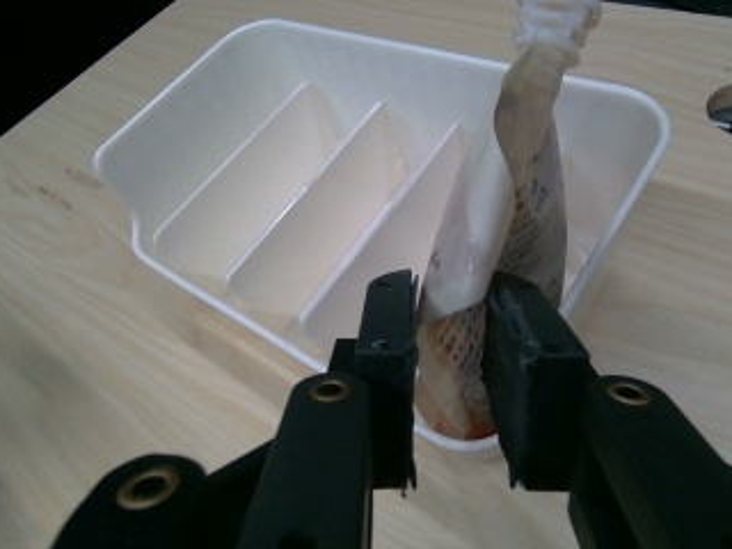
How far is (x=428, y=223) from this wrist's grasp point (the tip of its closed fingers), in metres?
0.132

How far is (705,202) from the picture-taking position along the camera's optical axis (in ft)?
0.809

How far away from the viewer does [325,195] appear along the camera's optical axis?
25.1cm

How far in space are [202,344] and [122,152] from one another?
10.9 cm

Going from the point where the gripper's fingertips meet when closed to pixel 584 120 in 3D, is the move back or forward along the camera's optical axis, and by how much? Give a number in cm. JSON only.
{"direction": "forward", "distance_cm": 8.7}

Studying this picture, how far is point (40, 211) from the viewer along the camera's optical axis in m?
0.400

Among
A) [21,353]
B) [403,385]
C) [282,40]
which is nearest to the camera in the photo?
[403,385]

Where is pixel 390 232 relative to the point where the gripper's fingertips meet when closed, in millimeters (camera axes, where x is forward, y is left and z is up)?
(108, 6, 25)

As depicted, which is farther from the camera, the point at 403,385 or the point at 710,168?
the point at 710,168

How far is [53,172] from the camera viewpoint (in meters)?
0.424

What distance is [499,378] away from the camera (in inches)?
3.40

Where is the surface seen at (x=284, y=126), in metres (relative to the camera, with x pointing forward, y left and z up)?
(0.284, 0.045, 0.083)

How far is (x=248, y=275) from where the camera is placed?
23.0 centimetres

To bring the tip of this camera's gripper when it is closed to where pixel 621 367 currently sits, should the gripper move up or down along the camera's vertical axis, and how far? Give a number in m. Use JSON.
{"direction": "down", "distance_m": 0.035}

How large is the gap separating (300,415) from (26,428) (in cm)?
29.6

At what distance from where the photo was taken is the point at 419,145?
10.64 inches

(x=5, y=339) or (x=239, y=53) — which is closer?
(x=239, y=53)

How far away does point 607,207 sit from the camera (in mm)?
219

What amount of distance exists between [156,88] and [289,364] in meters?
0.323

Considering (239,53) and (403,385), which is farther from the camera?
(239,53)

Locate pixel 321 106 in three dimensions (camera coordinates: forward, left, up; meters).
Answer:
(0.298, 0.026, 0.100)

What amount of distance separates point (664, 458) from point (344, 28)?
44.5cm

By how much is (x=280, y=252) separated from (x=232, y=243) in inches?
2.21

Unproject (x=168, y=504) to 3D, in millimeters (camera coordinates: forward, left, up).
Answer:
(56, 21, -25)

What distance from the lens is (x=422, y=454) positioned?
0.220 metres

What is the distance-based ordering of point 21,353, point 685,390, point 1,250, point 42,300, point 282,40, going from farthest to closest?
point 1,250 → point 42,300 → point 21,353 → point 282,40 → point 685,390
